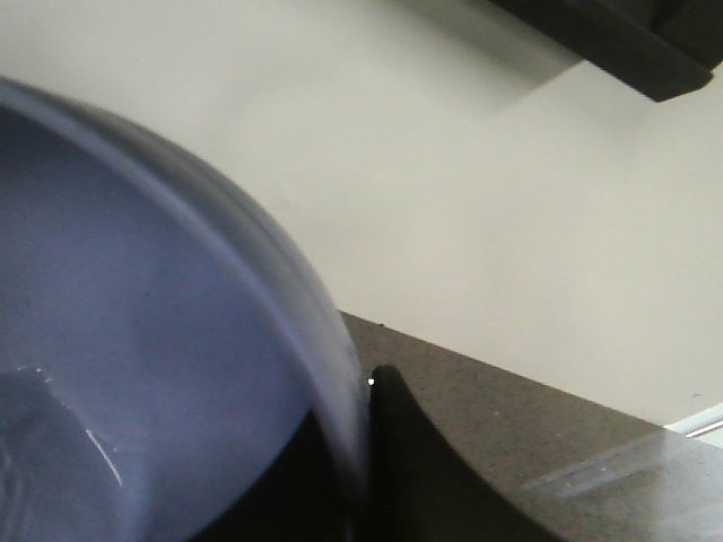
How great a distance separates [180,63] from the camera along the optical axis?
325mm

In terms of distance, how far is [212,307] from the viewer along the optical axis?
0.459 ft

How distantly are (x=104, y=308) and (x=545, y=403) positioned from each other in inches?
19.55

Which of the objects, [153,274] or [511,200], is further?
[511,200]

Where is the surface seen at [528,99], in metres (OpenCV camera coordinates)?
(0.101, -0.099, 0.344)

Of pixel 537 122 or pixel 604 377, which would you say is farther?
pixel 604 377

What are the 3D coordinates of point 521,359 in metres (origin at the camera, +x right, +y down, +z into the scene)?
(0.165, 0.107, 0.588)

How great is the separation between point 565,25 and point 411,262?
0.246m

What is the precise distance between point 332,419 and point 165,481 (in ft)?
0.276

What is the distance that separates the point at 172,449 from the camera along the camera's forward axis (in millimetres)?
150

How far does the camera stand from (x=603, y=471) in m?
0.548

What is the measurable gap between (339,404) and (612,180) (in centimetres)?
36.0

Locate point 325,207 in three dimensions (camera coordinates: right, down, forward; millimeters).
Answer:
(-30, -39, 415)

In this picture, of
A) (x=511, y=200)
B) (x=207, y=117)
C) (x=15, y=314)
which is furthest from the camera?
(x=511, y=200)

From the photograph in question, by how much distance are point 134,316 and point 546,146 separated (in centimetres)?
30.1

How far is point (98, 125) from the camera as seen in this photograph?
5.02 inches

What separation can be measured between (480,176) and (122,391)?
0.969ft

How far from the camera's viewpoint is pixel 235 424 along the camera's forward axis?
0.144 metres

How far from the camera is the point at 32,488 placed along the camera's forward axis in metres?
0.154

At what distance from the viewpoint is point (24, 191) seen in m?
0.139

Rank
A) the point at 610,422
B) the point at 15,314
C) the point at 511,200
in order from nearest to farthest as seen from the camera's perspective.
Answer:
the point at 15,314 < the point at 511,200 < the point at 610,422

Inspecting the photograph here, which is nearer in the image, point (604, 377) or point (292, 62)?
point (292, 62)

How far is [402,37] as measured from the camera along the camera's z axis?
31.3cm
